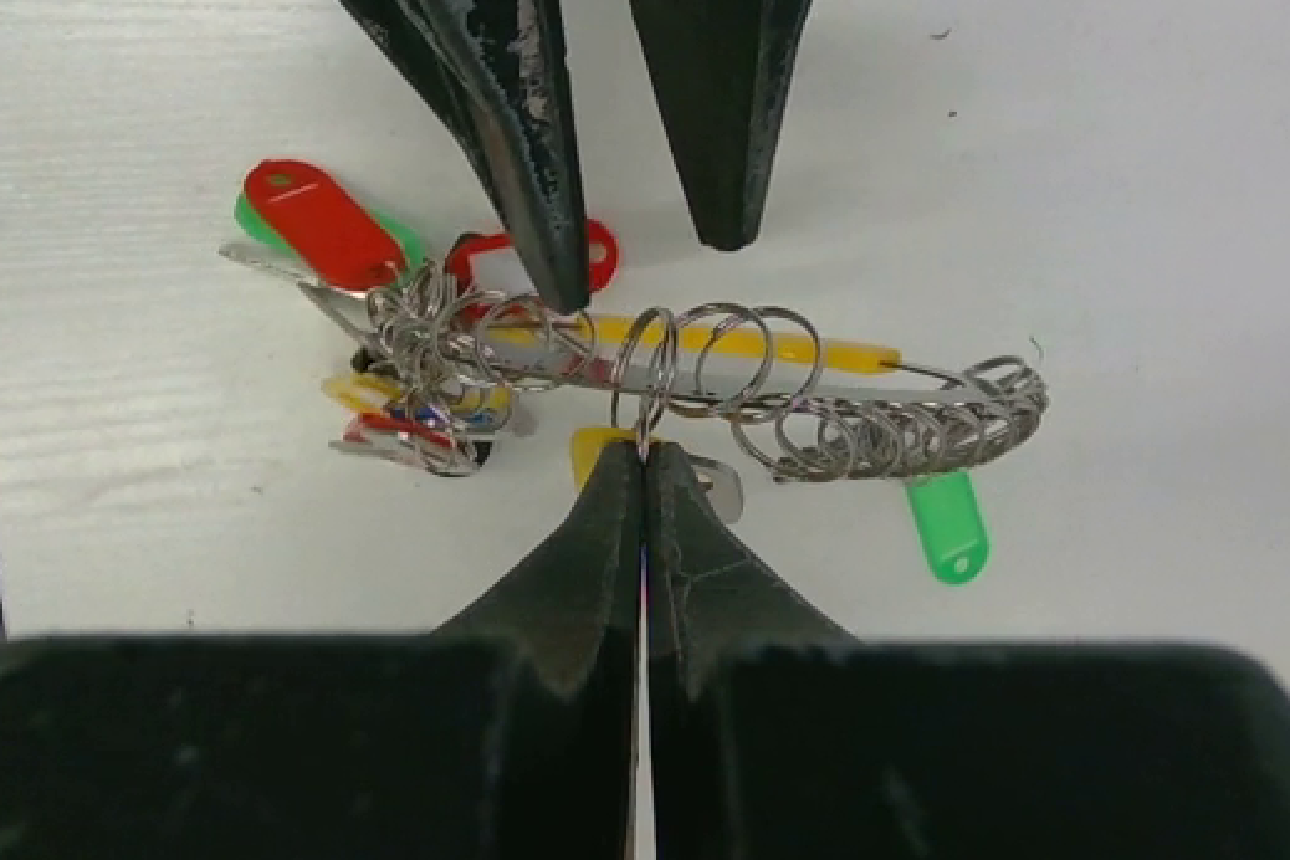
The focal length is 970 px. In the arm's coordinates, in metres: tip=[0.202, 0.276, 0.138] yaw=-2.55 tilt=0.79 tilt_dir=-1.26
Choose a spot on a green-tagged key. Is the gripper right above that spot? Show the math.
Green-tagged key: at (943, 503)
Where the gripper would land: (524, 350)
Error right in the picture ~ 0.133 m
Error up in the picture ~ -0.055 m
Picture right, in the arm's axes = (cos(yaw), sin(yaw)) = (cos(-2.55), sin(-2.55)) = (-0.830, -0.558)
Picture up, in the arm's axes = (-sin(yaw), cos(yaw)) = (0.558, -0.830)
Move = error right * picture right + error up * picture up = 0.133 * (-0.830, -0.558) + (-0.055) * (0.558, -0.830) = (-0.141, -0.029) m
Target = tip + move = (0.202, 0.276) + (-0.141, -0.029) = (0.061, 0.247) m
Length of the move = sqrt((-0.141)**2 + (-0.029)**2) = 0.144 m
Lined up (within 0.02 m)? 0.144 >= 0.02, so no
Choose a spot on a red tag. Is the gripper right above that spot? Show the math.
Red tag: at (306, 210)
Where the gripper would land: (524, 350)
Error right in the picture ~ -0.054 m
Error up in the picture ~ 0.039 m
Picture right, in the arm's axes = (cos(yaw), sin(yaw)) = (cos(-2.55), sin(-2.55)) = (-0.830, -0.558)
Picture up, in the arm's axes = (-sin(yaw), cos(yaw)) = (0.558, -0.830)
Move = error right * picture right + error up * picture up = -0.054 * (-0.830, -0.558) + 0.039 * (0.558, -0.830) = (0.067, -0.002) m
Target = tip + move = (0.202, 0.276) + (0.067, -0.002) = (0.269, 0.274) m
Length of the move = sqrt(0.067**2 + (-0.002)**2) = 0.067 m
Lined up (within 0.02 m)? 0.067 >= 0.02, so no
